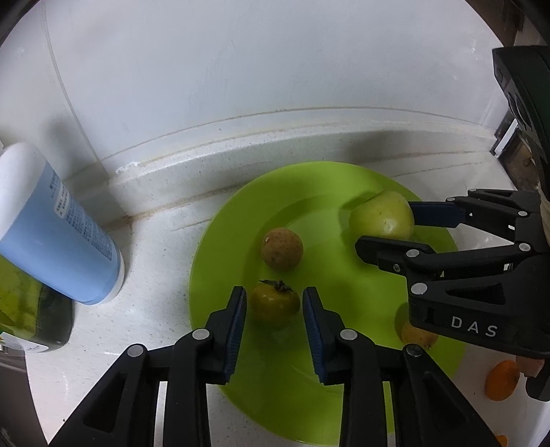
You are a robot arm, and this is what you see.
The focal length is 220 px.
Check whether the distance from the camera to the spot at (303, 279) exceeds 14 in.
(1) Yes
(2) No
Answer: (2)
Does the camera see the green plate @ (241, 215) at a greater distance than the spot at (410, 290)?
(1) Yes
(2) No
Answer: (1)
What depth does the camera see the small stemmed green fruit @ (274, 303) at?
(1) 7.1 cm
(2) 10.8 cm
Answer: (2)
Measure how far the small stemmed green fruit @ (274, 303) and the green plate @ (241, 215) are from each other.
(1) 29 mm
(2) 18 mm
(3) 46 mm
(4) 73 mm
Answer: (4)
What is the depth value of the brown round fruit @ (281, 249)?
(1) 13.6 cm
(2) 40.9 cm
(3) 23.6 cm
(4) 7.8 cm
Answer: (1)
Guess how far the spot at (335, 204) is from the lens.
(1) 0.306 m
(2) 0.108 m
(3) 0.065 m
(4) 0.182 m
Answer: (4)
